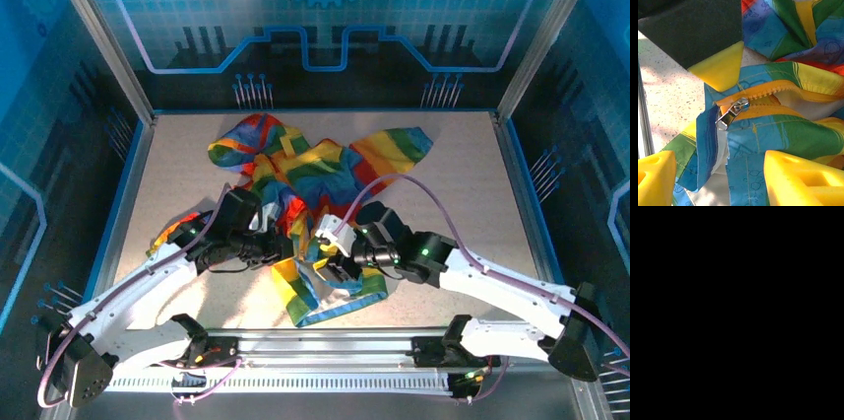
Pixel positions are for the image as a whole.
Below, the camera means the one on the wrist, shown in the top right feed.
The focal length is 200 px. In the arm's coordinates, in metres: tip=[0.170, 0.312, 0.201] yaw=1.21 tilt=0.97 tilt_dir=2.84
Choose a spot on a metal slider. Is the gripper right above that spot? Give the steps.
Metal slider: at (731, 112)
Where the gripper would land: (733, 183)
Offset right in the picture ≈ 0.006 m
Offset up in the picture ≈ 0.039 m
Picture right, in the arm's axes = (cos(yaw), sin(yaw)) = (cos(1.21), sin(1.21)) = (0.353, 0.936)
Picture up, in the arm's axes = (-sin(yaw), cos(yaw)) = (-0.936, 0.353)
Move = offset right · picture right + offset up · picture up = 0.006 · (0.353, 0.936) + 0.039 · (-0.936, 0.353) = (-0.034, 0.019) m
Goal = tip + move = (0.170, 0.312) + (-0.034, 0.019) = (0.136, 0.331) m
Distance to move = √((-0.034)² + 0.019²) = 0.039 m
Lined up (within 0.02 m)? 0.039 ≥ 0.02, so no
